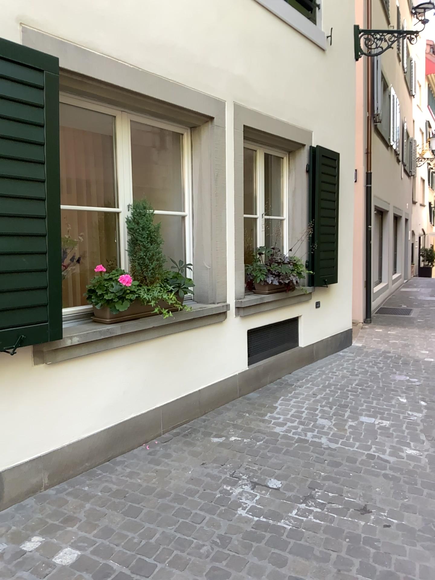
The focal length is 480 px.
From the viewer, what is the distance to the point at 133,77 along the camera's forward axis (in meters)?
3.17

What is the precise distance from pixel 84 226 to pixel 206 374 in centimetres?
170

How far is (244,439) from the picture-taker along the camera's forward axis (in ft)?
11.4

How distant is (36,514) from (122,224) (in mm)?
1893

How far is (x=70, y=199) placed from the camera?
13.9 ft

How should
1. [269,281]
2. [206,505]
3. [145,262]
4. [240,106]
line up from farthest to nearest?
1. [269,281]
2. [240,106]
3. [145,262]
4. [206,505]

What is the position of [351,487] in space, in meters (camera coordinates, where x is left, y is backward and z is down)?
(-0.79, -2.88, 1.18)

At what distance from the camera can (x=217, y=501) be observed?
267 cm

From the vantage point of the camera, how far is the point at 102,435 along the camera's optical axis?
3102 millimetres

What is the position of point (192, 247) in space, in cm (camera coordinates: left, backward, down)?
(22, -405, -35)

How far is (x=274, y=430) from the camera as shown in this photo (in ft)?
11.9

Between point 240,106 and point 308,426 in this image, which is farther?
point 240,106

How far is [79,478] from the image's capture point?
2.87 meters

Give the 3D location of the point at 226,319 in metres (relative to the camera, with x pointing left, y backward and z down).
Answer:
(-0.07, -4.20, 0.27)

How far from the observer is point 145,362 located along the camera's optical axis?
3.41m

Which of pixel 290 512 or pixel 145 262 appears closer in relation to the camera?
pixel 290 512

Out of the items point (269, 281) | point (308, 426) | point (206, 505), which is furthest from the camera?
point (269, 281)

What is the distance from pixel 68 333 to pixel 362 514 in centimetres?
195

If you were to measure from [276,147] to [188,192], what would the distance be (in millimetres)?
1468

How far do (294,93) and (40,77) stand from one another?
3.14 meters

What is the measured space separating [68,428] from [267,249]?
9.21 ft

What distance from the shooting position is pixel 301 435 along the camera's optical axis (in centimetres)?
357

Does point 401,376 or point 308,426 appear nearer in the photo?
point 308,426
